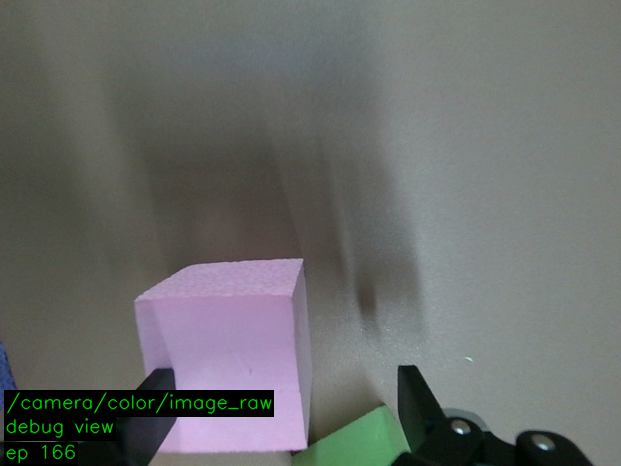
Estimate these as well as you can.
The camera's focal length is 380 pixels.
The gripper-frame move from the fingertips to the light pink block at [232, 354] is 0.7 in to the left, 0.8 in up and 1.1 in back.
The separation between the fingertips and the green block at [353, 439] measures 2.3 in.
